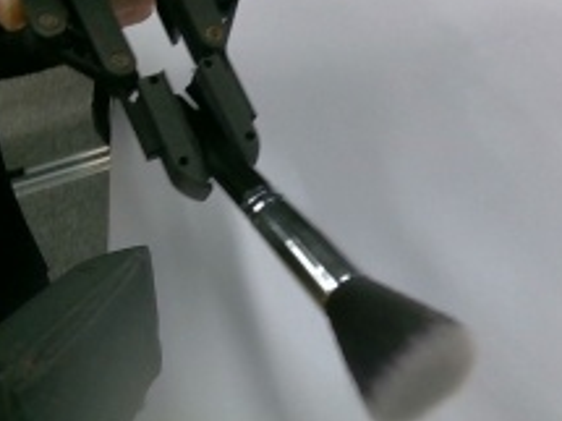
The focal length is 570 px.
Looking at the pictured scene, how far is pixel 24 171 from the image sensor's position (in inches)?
60.40

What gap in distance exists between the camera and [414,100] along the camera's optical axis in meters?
0.309

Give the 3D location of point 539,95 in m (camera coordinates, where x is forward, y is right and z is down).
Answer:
(0.291, 0.138, -0.062)

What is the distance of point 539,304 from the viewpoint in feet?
0.692

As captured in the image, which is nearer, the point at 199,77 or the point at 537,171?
the point at 199,77

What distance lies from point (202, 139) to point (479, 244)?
0.125 metres

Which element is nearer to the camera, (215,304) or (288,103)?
(215,304)

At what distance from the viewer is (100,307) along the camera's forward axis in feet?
0.255

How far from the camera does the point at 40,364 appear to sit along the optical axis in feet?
0.210

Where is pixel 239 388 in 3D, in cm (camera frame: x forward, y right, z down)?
(21.7, -1.5, 6.8)

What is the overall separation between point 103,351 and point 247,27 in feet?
1.148

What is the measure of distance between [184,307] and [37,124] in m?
1.583

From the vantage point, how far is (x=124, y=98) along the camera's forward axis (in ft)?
0.614

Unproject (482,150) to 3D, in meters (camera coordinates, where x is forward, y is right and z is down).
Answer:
(0.273, 0.100, -0.030)

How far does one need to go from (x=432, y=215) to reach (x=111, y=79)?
0.144m

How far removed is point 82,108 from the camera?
66.43 inches

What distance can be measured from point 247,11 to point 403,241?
0.783ft

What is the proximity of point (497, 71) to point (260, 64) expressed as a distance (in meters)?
0.145

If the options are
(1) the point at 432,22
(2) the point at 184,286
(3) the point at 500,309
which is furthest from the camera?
(1) the point at 432,22

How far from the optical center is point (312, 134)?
30.7 centimetres

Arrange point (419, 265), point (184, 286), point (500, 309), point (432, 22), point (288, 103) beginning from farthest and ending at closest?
1. point (432, 22)
2. point (288, 103)
3. point (184, 286)
4. point (419, 265)
5. point (500, 309)

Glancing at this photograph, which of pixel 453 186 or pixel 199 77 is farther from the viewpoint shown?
pixel 453 186

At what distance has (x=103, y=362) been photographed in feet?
0.252
